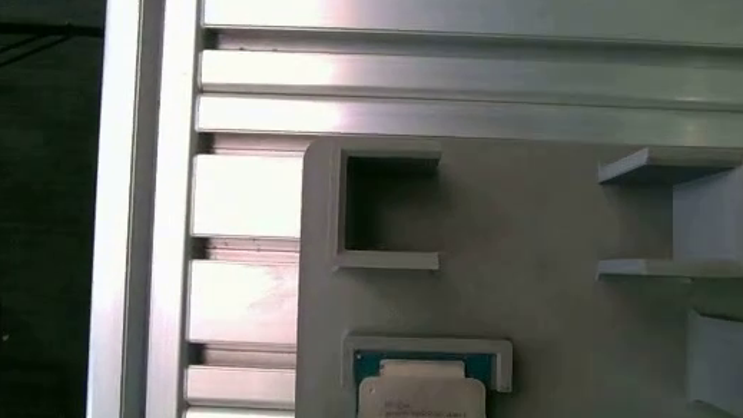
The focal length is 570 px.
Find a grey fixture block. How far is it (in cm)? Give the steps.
Pixel: (712, 181)
Edge pixels: (677, 149), (677, 275)
Size in the image = 275 − 149 = 126 px
Actual size ≈ 3.8 cm
Depth = focal length × actual size / size in the image = 570 × 3.8 / 126 = 17.2 cm
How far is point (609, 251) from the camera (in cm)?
20.4
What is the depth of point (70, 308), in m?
1.05
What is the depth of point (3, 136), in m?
1.07
